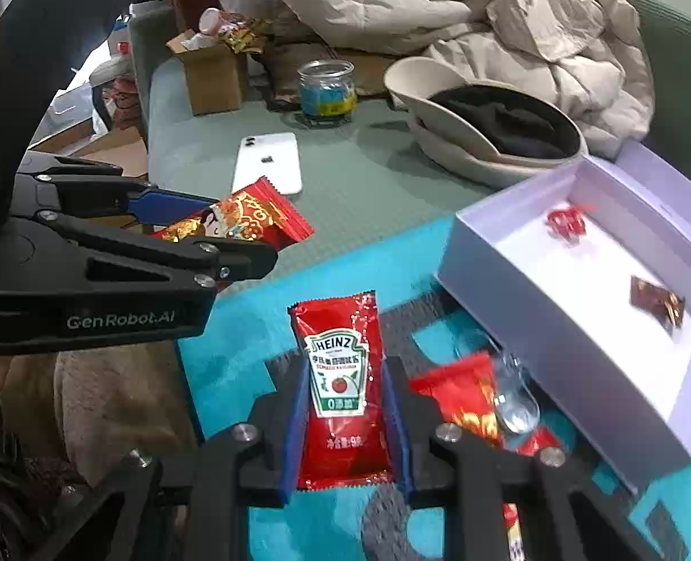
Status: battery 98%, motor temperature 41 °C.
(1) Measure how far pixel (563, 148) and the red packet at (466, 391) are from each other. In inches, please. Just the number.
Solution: 13.6
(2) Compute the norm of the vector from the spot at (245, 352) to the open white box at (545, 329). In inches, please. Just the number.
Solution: 7.2
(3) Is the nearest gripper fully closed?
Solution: No, its jaws are apart, on either side of a red sachet.
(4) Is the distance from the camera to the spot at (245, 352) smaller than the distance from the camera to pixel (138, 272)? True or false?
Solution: false
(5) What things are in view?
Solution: Grippers, ketchup sachet, snack packets, open box, phone, jar, cardboard box, keyring
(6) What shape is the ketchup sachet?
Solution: The ketchup sachet is roughly rectangular.
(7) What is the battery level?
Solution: 98%
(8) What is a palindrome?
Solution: A palindrome is a word or phrase that reads the same forwards and backwards.
